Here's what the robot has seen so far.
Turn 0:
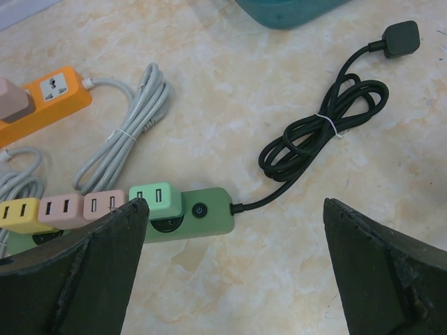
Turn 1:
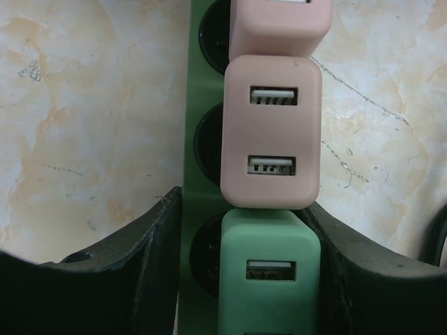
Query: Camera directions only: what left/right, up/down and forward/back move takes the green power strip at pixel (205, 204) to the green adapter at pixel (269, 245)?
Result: 0.021 m to the right, 0.003 m down and 0.046 m back
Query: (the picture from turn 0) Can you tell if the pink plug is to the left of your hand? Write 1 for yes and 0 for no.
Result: 1
